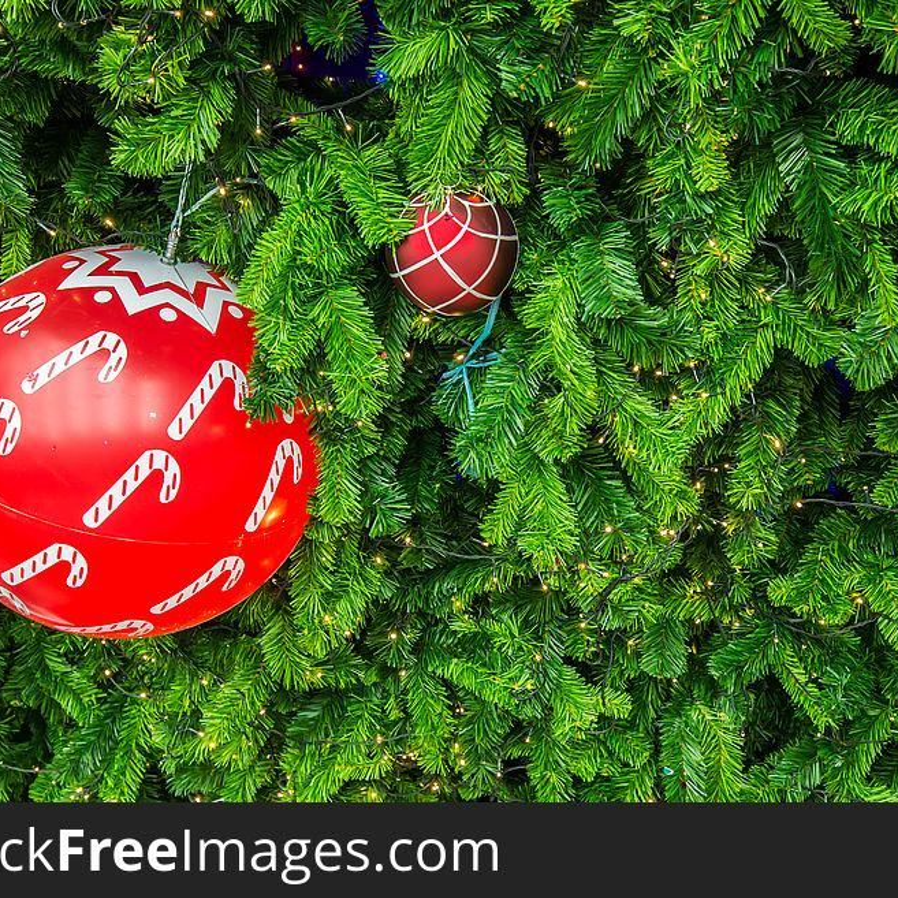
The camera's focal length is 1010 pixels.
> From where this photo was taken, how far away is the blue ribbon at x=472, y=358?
The depth is 79.9 cm.
